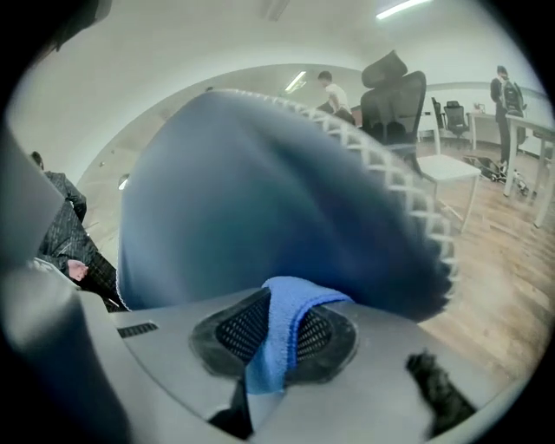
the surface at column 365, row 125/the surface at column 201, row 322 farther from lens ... The surface at column 365, row 125.
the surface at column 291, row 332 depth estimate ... 7.3 centimetres.
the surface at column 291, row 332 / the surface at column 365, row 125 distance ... 108.5 centimetres.
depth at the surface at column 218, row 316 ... 6.0 centimetres.
